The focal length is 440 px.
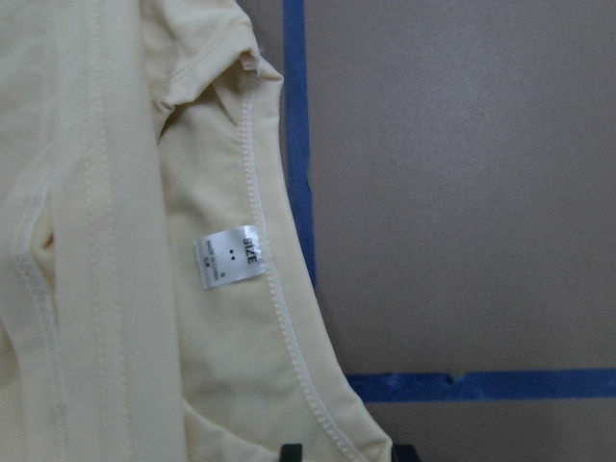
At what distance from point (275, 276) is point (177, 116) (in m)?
0.083

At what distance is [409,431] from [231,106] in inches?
5.76

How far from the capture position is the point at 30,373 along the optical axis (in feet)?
0.519

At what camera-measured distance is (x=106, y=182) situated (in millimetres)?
172

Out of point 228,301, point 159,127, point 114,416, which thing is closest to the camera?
point 114,416

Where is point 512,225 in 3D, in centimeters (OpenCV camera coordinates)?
(7.9, -0.1, 17.3)

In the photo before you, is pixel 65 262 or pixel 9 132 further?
pixel 9 132

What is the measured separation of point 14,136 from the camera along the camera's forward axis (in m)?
0.194

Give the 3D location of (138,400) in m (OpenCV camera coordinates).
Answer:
(-0.057, 0.057, 0.149)

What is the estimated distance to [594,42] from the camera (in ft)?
0.628

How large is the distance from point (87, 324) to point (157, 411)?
1.55 inches

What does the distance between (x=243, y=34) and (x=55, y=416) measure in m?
0.165

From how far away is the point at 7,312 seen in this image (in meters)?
0.162

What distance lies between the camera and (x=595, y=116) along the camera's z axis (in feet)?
0.600

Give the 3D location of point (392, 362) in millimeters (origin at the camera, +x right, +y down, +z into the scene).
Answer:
(30, 48, 161)

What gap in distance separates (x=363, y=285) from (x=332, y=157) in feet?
0.179

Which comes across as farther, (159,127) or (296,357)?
(159,127)

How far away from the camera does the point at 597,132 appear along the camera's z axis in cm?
18.1

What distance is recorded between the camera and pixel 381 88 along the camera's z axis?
0.627ft

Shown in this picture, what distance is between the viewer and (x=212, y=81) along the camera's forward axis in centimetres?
19.4

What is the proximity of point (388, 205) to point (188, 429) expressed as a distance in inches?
4.38

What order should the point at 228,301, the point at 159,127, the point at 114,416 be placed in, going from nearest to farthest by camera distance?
the point at 114,416, the point at 228,301, the point at 159,127
